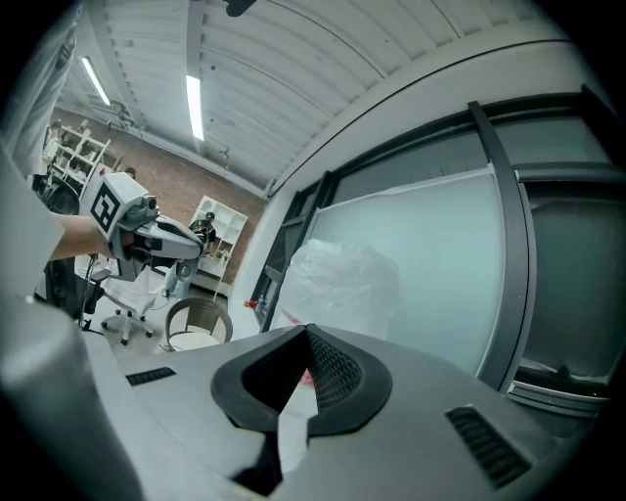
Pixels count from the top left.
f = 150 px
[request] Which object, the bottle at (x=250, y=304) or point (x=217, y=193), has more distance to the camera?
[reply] Farther: point (x=217, y=193)
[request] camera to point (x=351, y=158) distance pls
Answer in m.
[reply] Its depth is about 1.46 meters.
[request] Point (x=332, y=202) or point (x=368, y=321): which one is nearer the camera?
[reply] It looks like point (x=368, y=321) is nearer.
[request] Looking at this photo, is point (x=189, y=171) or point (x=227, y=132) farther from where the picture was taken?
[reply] Probably point (x=189, y=171).
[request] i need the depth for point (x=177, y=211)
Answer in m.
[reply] About 2.38 meters from the camera.
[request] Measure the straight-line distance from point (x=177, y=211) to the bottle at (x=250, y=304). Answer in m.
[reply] That's roughly 2.46 meters.
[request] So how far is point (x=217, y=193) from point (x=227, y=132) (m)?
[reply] Looks like 1.33 meters.
